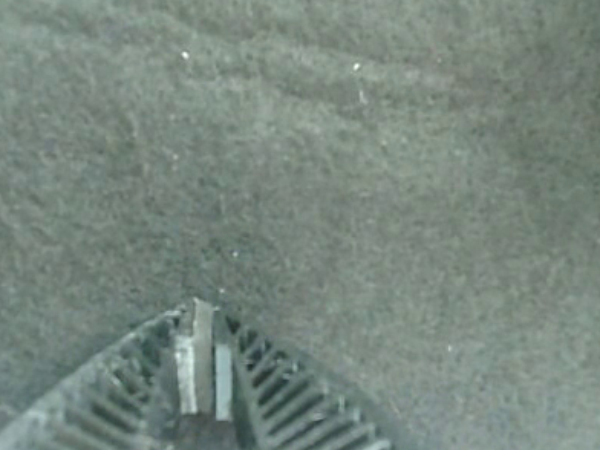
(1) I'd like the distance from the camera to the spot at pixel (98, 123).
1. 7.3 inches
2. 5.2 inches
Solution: 2
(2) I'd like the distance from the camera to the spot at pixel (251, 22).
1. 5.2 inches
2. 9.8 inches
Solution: 1
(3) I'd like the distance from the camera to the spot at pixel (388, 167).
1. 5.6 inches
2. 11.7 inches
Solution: 1
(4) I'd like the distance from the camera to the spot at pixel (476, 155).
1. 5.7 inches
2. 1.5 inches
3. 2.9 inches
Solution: 1
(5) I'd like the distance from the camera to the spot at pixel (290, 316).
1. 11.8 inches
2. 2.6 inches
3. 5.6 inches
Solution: 3
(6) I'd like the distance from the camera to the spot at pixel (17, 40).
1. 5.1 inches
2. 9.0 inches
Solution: 1
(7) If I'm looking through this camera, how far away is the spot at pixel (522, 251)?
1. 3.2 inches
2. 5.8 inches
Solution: 2
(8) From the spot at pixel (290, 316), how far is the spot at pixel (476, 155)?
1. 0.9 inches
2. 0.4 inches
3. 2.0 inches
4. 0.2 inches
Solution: 3
